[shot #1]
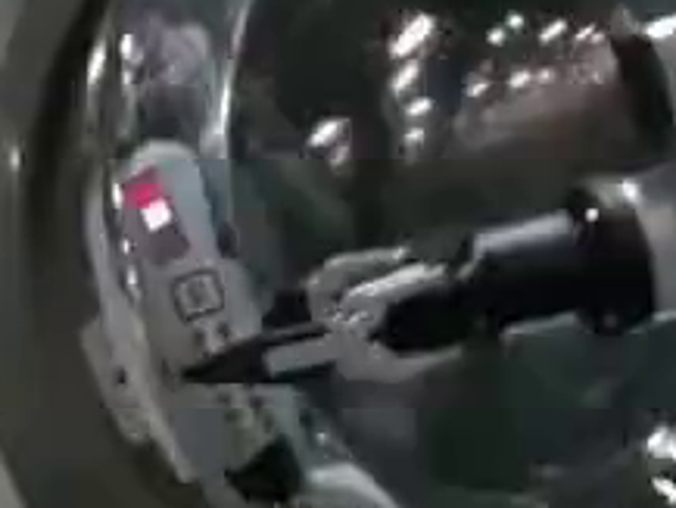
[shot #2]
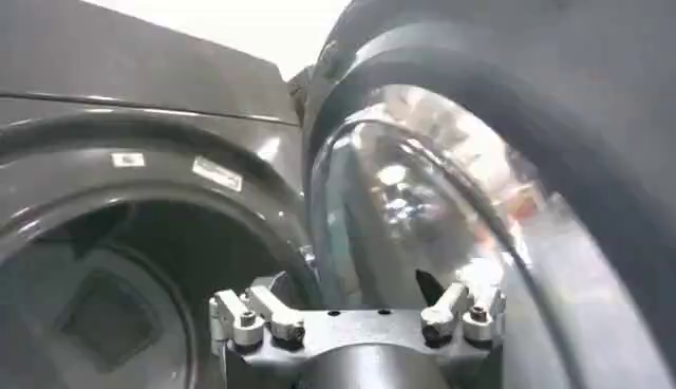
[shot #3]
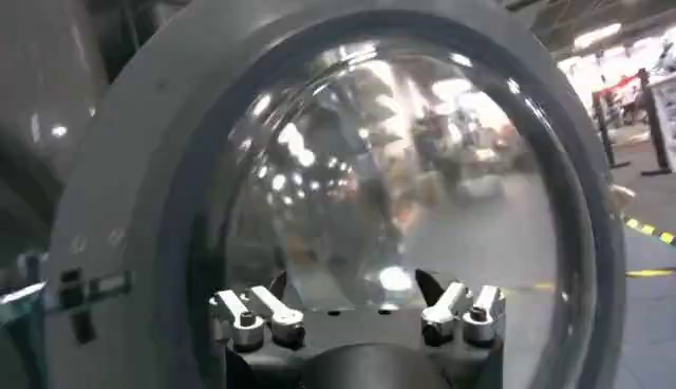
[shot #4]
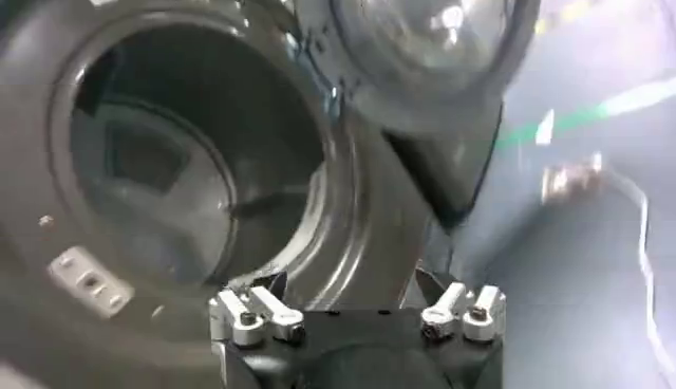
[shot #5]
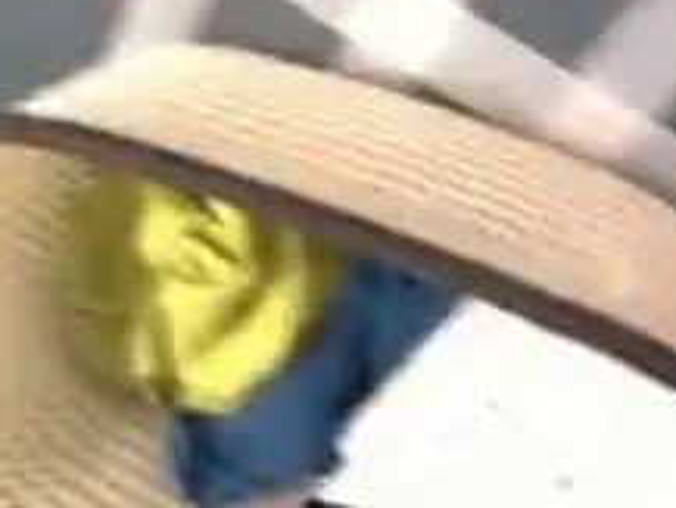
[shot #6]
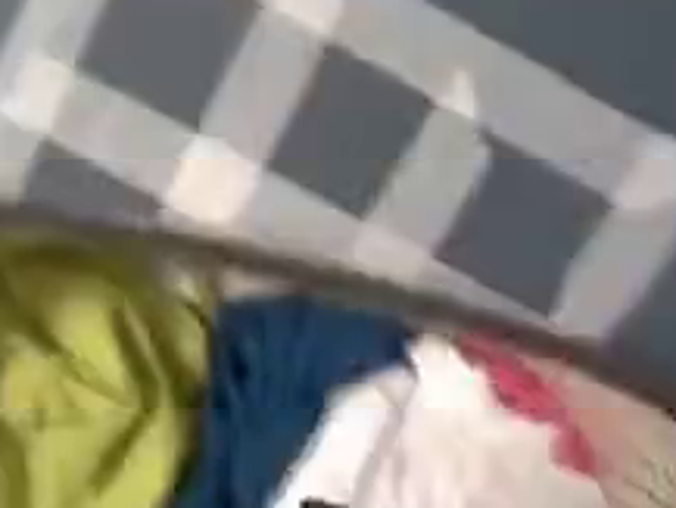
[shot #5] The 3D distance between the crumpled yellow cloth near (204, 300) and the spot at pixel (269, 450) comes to 12 centimeters.
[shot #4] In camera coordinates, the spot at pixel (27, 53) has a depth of 36 centimeters.
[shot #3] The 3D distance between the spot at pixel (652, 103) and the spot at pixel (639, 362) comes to 367 centimeters.
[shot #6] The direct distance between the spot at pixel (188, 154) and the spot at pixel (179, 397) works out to 14 centimeters.
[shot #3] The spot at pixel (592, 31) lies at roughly 727 centimeters from the camera.
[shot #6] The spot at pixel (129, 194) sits 58 centimeters from the camera.
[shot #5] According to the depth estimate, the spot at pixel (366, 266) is 55 centimeters from the camera.
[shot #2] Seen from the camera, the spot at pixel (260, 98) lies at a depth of 61 centimeters.
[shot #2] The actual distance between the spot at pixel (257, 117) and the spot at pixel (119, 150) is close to 24 centimeters.
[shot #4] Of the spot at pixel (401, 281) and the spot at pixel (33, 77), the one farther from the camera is the spot at pixel (401, 281).
